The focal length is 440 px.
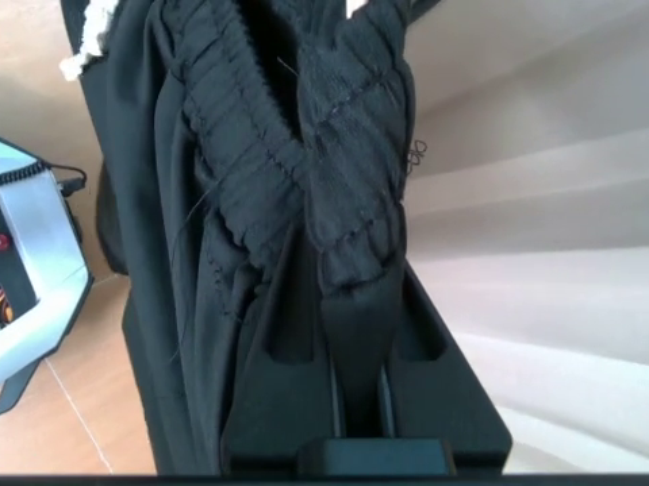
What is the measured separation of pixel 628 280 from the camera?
0.54 meters

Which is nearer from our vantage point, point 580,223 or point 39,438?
point 580,223

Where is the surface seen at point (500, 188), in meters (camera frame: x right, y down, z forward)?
(0.271, -0.084, 0.683)

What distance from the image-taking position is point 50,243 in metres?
0.79

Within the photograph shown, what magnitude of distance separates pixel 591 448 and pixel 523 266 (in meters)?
0.28

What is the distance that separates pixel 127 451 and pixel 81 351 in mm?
302

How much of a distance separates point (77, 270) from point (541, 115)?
833mm

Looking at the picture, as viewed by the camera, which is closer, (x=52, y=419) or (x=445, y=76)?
(x=445, y=76)

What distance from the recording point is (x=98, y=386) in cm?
109.0

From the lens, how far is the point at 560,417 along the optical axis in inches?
27.10

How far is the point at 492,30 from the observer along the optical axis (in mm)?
604

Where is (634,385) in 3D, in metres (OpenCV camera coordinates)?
(0.395, 0.182, 0.566)

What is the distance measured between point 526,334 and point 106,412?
102.1 centimetres

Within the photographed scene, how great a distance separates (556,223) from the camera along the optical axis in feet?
2.00

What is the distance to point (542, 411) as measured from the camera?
0.72 meters

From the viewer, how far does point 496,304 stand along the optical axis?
75.1 cm

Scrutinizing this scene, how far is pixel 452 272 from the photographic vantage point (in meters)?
0.83

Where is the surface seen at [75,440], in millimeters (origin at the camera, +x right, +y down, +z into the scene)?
(-637, 506, 1067)

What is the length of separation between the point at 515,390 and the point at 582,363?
0.17 m

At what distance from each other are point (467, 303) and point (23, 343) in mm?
818
